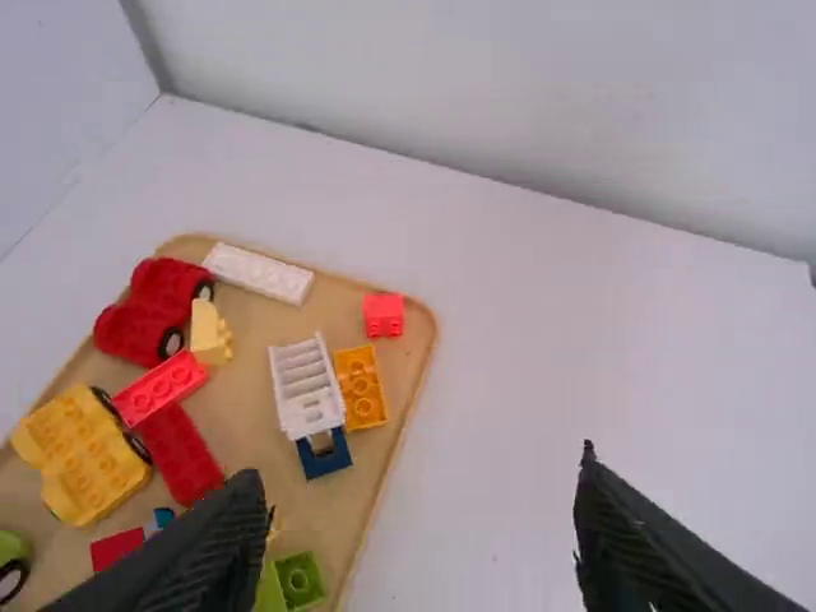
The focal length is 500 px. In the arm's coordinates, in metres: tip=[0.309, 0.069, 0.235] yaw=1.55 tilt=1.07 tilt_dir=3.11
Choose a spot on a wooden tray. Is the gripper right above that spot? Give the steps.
Wooden tray: at (327, 513)
Where the gripper would land: (407, 607)
Error right in the image ≈ -0.056 m
Error up in the image ≈ 0.057 m
Image right, in the arm's axes = (cos(yaw), sin(yaw)) = (cos(1.55), sin(1.55)) = (0.021, 1.000)
Image up, in the arm's axes = (-sin(yaw), cos(yaw)) = (-1.000, 0.021)
Move = error right · image right + error up · image up = -0.056 · (0.021, 1.000) + 0.057 · (-1.000, 0.021) = (-0.058, -0.055) m
Target = tip + move = (0.309, 0.069) + (-0.058, -0.055) = (0.251, 0.014) m
Length of the move = √((-0.058)² + (-0.055)²) = 0.080 m
Lined up (within 0.02 m)? 0.080 ≥ 0.02, so no
